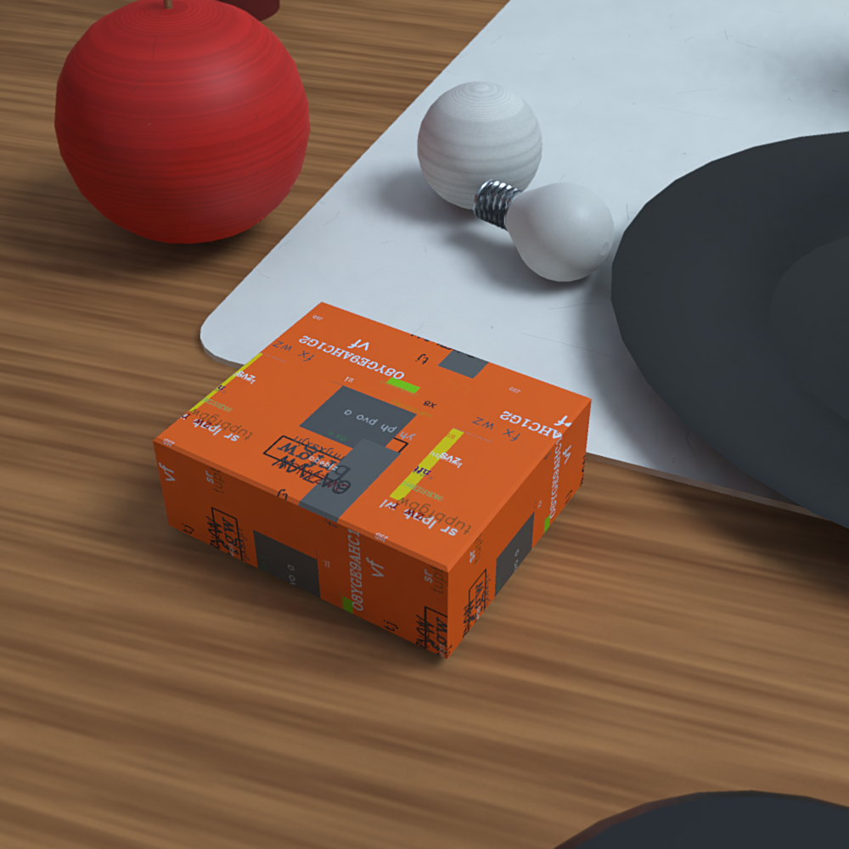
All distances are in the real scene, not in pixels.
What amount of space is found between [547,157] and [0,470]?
23.5cm

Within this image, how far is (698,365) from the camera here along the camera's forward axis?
13.29 inches

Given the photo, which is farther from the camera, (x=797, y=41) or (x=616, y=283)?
(x=797, y=41)

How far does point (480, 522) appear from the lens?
0.872 feet

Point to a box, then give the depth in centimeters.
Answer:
(377, 471), 27.9 centimeters

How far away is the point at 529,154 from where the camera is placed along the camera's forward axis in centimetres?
40.6

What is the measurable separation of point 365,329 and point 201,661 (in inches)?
3.82

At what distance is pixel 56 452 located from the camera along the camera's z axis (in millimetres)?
333

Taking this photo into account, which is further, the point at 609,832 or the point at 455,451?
the point at 455,451

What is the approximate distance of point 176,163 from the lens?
36.4cm

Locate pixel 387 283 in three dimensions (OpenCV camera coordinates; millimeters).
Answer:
(-12, -45, 392)

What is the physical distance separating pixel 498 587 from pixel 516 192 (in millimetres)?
156

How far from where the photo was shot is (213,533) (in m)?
0.297

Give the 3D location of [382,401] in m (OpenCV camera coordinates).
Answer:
(-0.010, -0.006, 0.299)

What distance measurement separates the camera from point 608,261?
1.320ft

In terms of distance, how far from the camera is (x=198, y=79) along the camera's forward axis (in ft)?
1.183

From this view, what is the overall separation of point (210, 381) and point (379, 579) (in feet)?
0.366

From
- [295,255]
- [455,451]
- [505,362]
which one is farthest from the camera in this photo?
[295,255]
